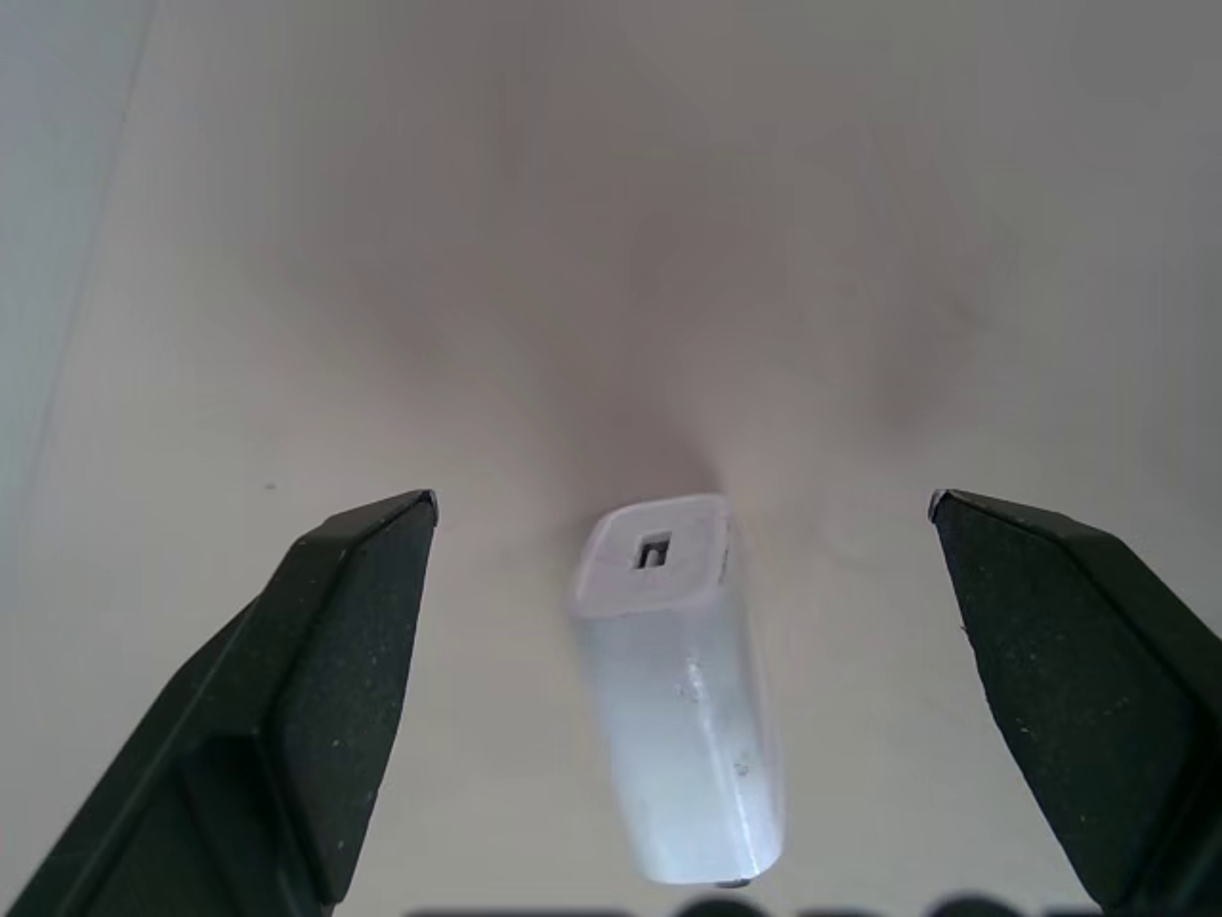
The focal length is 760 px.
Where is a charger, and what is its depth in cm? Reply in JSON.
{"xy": [678, 690], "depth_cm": 10.1}
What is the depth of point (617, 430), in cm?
13.3
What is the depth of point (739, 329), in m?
0.12
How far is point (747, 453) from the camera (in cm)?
12.9
